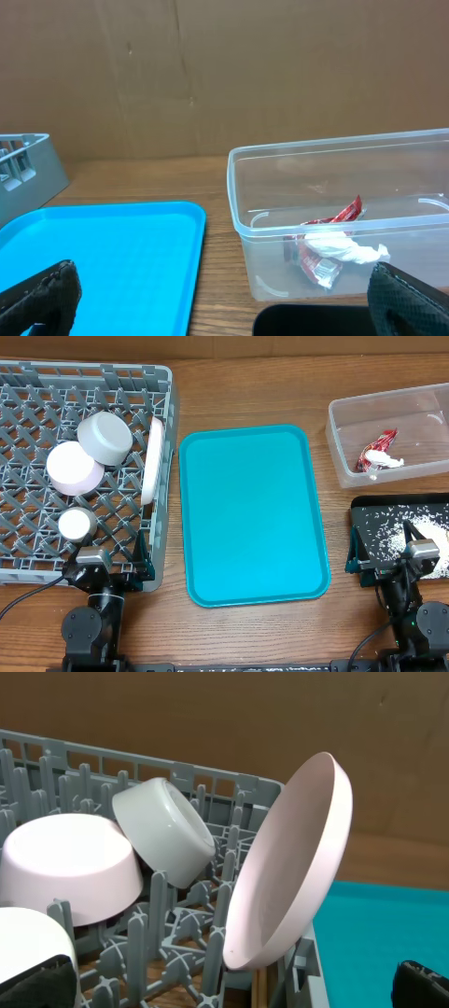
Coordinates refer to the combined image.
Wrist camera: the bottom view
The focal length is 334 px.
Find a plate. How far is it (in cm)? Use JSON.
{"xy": [291, 866], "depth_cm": 28.0}
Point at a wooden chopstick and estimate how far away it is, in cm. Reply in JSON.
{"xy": [259, 1004], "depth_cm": 24.8}
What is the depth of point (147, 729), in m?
0.545
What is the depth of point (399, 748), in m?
0.556
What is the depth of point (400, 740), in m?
0.549
